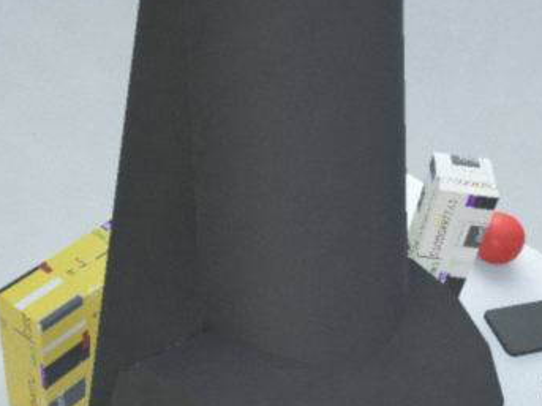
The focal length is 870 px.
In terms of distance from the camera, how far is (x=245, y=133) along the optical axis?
29.3cm

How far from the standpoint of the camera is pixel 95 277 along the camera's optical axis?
2.702ft

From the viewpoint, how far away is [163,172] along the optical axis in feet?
1.349

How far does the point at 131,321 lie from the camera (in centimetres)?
50.0

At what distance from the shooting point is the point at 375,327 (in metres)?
0.303

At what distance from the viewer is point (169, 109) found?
38.4 centimetres

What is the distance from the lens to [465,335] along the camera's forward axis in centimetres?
32.3

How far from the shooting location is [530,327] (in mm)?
1075

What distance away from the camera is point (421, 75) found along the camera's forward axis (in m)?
2.829

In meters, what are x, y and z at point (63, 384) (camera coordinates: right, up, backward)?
(-0.201, -0.177, -0.851)
